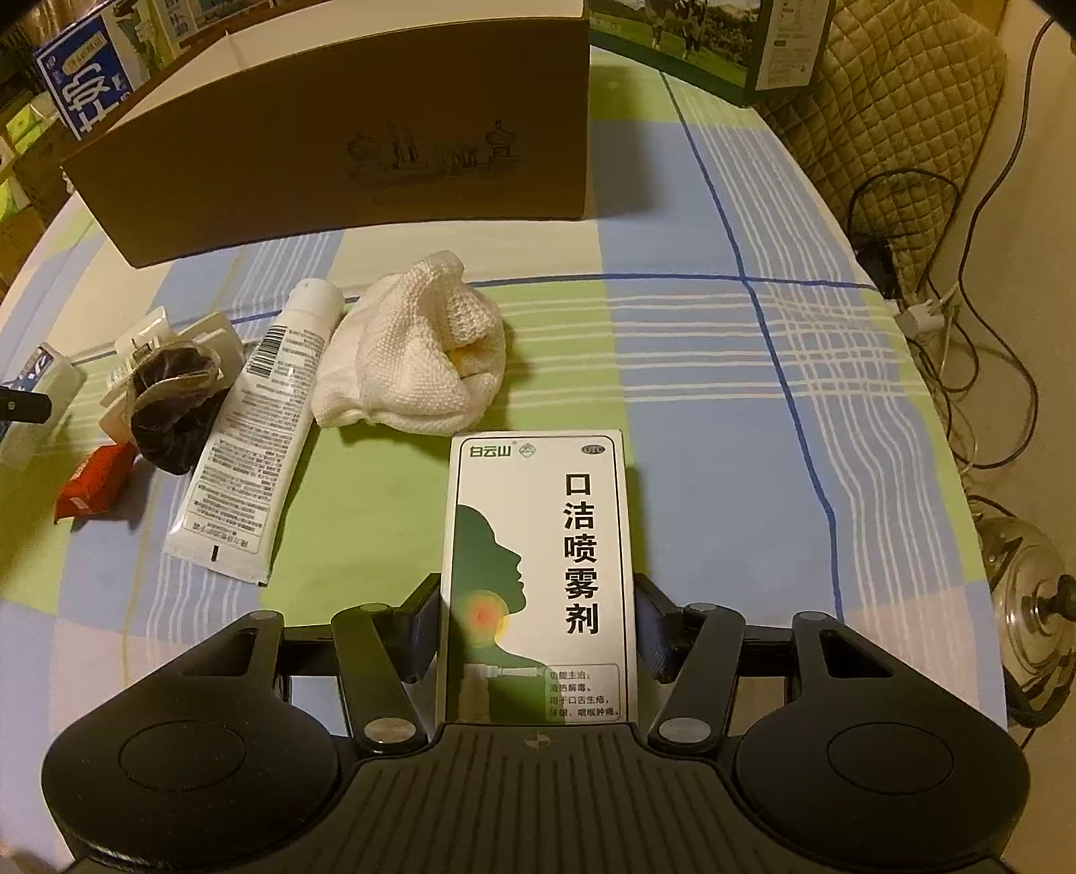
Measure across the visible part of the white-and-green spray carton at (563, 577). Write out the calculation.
True size ≈ 4.9 cm
Edge pixels: (441, 579), (633, 577)
Size in pixels = √((633 - 441)² + (579 - 577)²) = 192 px
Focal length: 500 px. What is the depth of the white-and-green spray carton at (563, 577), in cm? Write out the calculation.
Depth = focal length · true size / size in pixels = 500 · 4.9 / 192 = 12.8 cm
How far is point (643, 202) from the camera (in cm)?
26.2
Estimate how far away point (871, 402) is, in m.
0.199
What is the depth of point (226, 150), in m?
0.197
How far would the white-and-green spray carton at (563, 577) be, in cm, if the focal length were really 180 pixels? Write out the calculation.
Depth = focal length · true size / size in pixels = 180 · 4.9 / 192 = 4.6 cm
